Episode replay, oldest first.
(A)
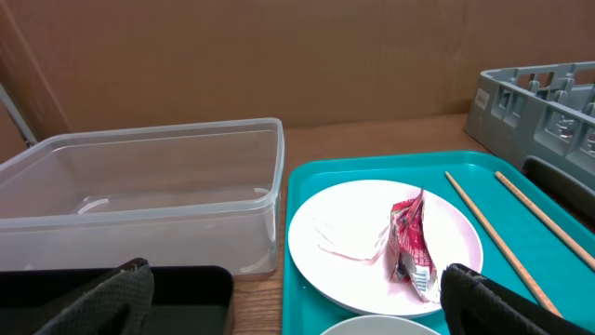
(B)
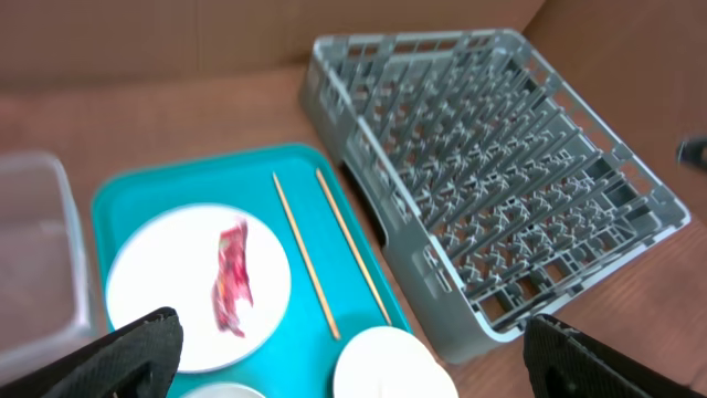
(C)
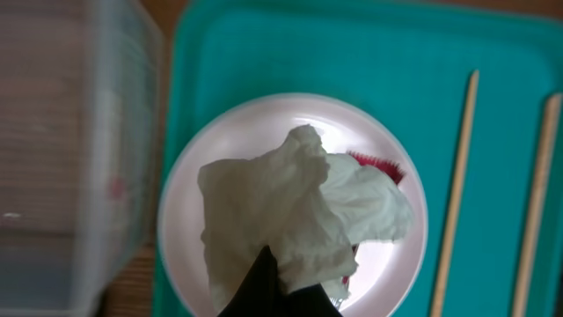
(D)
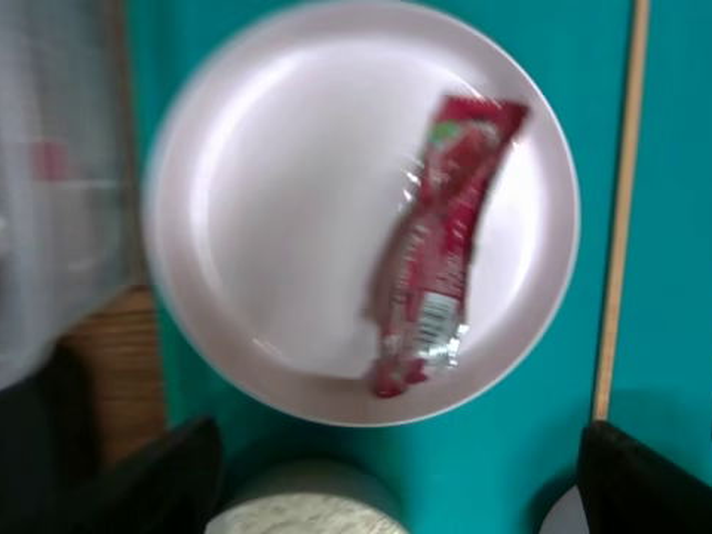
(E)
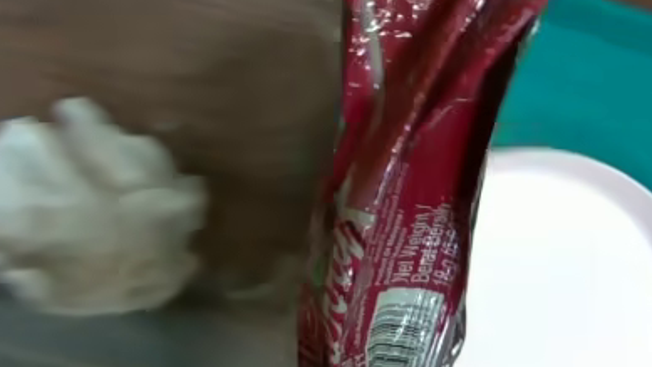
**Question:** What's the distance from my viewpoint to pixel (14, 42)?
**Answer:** 0.255 m.

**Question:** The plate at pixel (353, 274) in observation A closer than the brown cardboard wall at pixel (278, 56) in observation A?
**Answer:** Yep.

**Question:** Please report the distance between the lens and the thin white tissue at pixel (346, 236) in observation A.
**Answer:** 0.325 m.

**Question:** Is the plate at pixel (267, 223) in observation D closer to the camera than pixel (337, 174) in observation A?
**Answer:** Yep.

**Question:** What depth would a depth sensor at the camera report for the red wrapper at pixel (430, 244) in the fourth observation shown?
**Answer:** 0.221 m.

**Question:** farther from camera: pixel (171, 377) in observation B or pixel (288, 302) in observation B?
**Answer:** Pixel (288, 302) in observation B.

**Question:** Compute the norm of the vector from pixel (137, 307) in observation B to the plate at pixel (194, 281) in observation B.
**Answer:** 0.061 m.

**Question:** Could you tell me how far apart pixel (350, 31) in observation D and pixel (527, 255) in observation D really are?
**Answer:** 0.125 m.

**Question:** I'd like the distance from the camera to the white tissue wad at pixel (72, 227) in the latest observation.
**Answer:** 0.225 m.

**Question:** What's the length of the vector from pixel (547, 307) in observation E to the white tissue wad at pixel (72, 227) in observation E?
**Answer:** 0.225 m.

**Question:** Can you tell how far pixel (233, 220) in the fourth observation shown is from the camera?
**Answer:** 0.223 m.

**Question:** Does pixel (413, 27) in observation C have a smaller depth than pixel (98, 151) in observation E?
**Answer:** Yep.

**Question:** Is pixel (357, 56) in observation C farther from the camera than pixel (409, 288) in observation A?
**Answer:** Nope.

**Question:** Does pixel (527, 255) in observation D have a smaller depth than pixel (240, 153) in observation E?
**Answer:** Yep.

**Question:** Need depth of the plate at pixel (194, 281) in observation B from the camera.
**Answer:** 0.406 m.

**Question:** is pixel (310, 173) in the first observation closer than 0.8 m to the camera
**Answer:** Yep.

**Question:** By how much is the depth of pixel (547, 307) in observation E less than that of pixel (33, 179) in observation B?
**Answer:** 0.068 m.

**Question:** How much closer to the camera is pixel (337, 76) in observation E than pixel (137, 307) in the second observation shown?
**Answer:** 0.105 m.

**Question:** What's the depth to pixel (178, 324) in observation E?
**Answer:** 0.263 m.

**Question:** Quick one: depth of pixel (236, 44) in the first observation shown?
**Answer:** 0.528 m.

